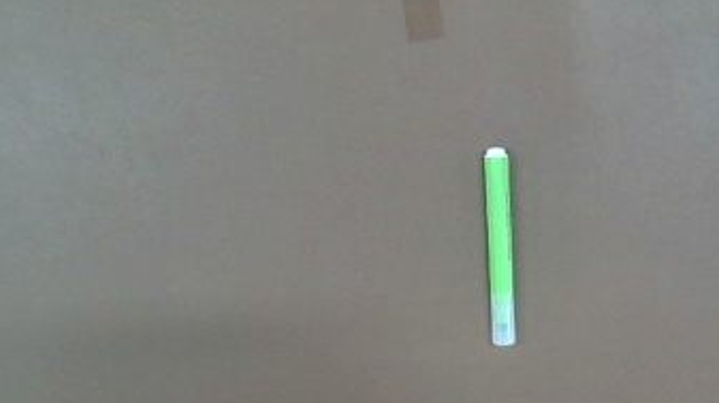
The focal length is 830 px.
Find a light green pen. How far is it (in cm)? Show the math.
Position in the image: (496, 160)
Opposite edges: (496, 148), (504, 344)
Size in pixels = sqrt((504 - 496)^2 + (344 - 148)^2) = 196 px
Actual size ≈ 13.3 cm
Depth = focal length * actual size / size in pixels = 830 * 13.3 / 196 = 56.3 cm
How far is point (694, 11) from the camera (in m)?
0.534
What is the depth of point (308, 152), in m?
0.555
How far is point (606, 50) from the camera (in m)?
0.539
